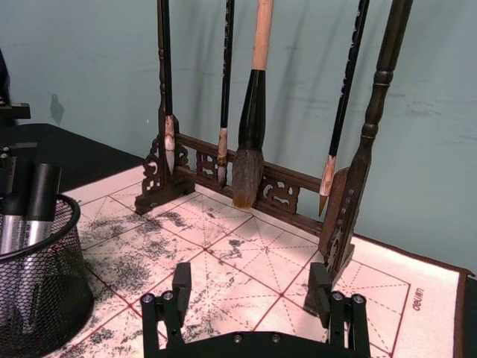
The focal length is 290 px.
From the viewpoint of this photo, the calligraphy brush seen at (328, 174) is 255 millimetres away.
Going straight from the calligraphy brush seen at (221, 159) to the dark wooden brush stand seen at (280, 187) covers 74 millimetres.
